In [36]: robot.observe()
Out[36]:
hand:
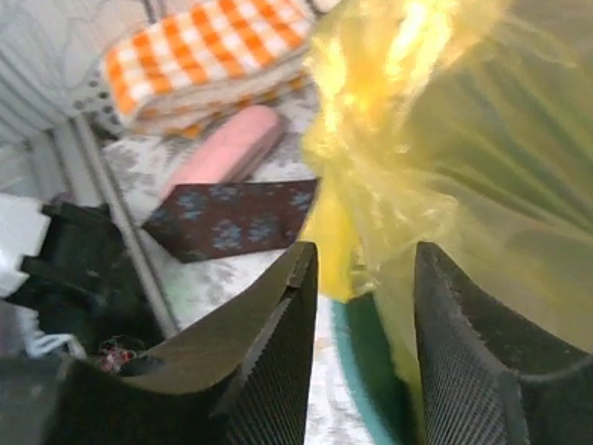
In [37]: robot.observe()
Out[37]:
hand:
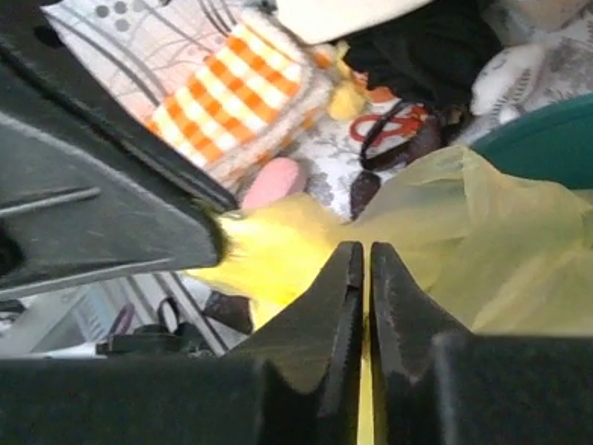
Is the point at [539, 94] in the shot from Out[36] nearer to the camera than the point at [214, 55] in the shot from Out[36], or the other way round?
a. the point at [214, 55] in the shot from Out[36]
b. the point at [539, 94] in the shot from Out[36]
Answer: b
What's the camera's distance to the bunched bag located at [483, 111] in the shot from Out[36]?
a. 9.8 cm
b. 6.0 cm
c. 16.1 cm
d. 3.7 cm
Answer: c
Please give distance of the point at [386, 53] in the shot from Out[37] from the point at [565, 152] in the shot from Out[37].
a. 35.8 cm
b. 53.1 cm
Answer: a
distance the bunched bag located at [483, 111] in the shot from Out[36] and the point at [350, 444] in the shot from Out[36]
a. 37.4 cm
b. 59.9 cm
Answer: a
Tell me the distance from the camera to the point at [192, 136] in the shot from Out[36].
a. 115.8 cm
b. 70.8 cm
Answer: b
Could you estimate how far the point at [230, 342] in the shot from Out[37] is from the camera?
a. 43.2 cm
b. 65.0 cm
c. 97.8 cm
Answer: b
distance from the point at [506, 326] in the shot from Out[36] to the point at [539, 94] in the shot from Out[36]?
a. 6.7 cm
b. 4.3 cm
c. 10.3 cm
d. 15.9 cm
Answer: c
